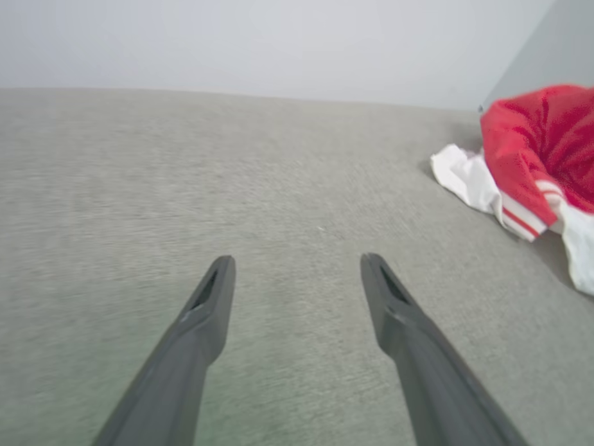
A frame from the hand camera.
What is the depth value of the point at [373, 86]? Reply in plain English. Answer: The point at [373, 86] appears at a camera distance of 21.3 inches.
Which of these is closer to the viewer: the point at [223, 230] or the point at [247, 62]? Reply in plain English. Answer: Between the point at [223, 230] and the point at [247, 62], the lens is nearest to the point at [223, 230].
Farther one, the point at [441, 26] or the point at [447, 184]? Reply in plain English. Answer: When the point at [441, 26] and the point at [447, 184] are compared by camera distance, the farther is the point at [441, 26].
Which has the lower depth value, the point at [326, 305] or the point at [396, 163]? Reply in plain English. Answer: Comparing how far the point at [326, 305] and the point at [396, 163] are from the camera, the nearer is the point at [326, 305].
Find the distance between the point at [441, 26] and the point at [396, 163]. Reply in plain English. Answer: The straight-line distance between the point at [441, 26] and the point at [396, 163] is 14.8 inches.
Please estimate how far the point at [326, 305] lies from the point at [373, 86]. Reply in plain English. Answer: The distance of the point at [326, 305] from the point at [373, 86] is about 18.8 inches.
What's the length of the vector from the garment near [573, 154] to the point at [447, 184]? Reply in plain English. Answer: In the real scene, the garment near [573, 154] and the point at [447, 184] are separated by 4.3 inches, point to point.
